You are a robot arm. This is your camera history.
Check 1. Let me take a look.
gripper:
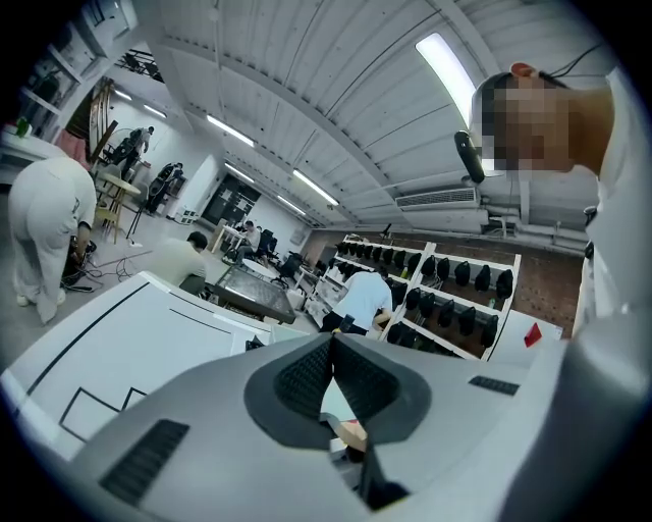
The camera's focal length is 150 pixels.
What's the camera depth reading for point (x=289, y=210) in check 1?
4.67 m.
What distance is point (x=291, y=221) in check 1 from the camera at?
I'd estimate 4.69 m.
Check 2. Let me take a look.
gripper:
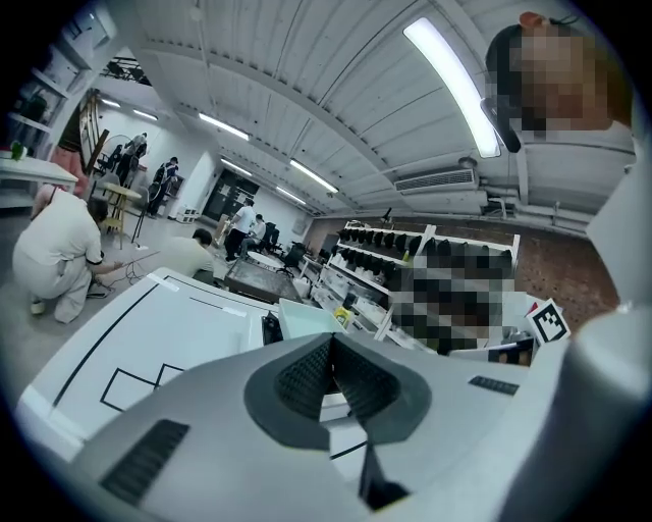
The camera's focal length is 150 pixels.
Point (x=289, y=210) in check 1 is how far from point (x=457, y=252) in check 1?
4.44 m
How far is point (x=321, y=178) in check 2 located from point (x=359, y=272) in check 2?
Roughly 2.18 m.
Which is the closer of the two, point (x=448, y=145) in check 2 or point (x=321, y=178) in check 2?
Should be point (x=448, y=145) in check 2.
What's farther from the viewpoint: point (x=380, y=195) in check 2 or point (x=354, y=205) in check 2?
Point (x=354, y=205) in check 2, I'd say.
